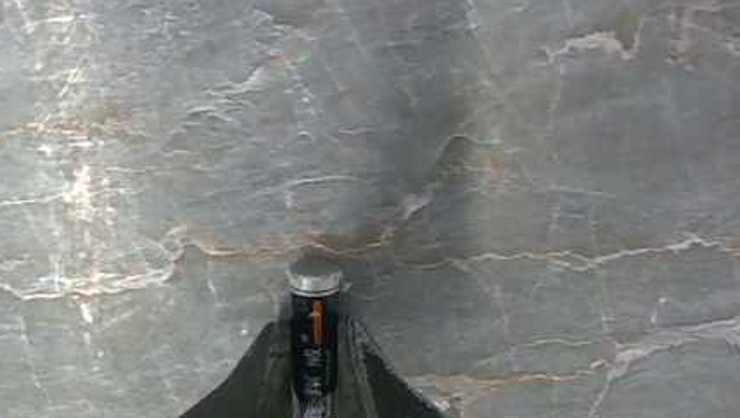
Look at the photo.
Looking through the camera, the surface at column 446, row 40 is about 0.136 m away.
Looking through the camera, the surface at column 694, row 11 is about 0.136 m away.
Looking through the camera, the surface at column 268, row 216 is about 0.144 m away.
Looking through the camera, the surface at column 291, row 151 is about 0.141 m away.
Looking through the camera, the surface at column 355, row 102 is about 0.139 m away.
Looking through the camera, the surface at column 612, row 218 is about 0.146 m away.
